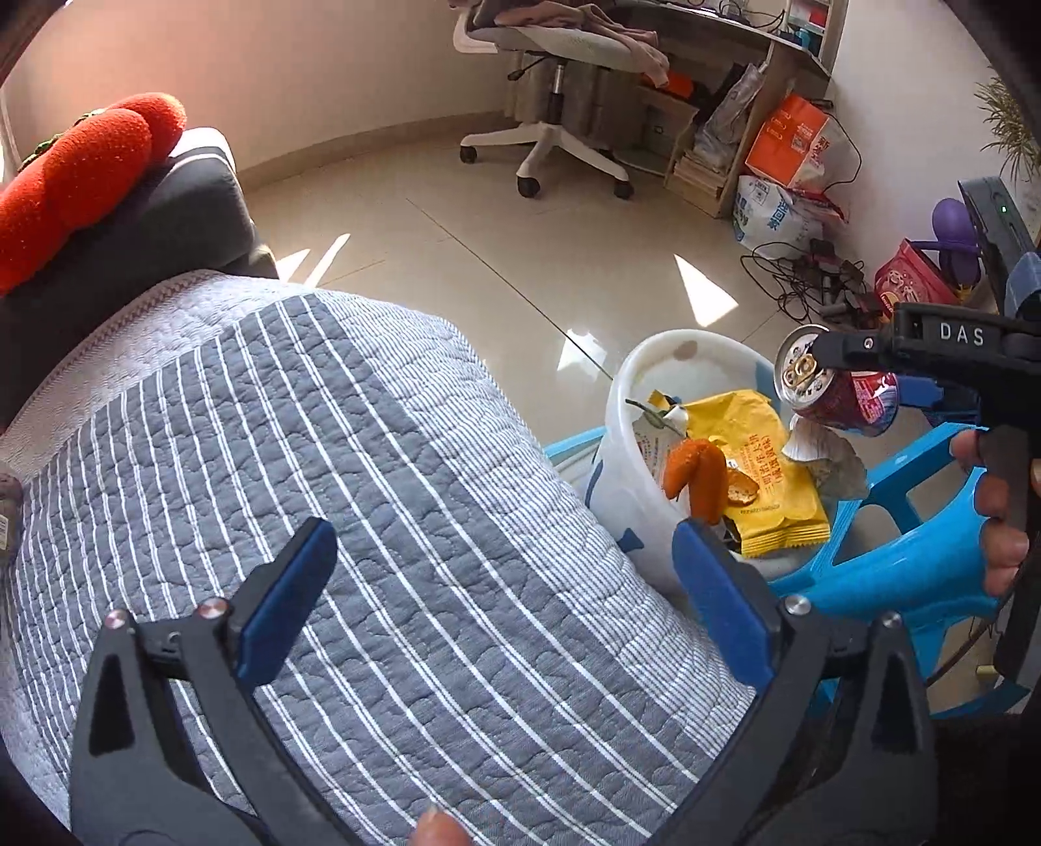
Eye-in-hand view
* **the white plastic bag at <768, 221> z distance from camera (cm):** 92.6
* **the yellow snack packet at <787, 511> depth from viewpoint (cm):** 17.7
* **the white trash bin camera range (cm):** 29.1
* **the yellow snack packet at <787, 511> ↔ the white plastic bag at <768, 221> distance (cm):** 118.0
